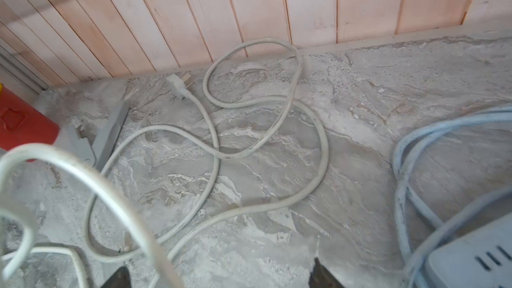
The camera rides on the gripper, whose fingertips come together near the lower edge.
Determine if the end effector, advanced 70mm along its pointing direction, would still be short of the white power strip.
Answer: No.
Left of the end effector or right of it, where's the white power strip?
Answer: I'd say right.
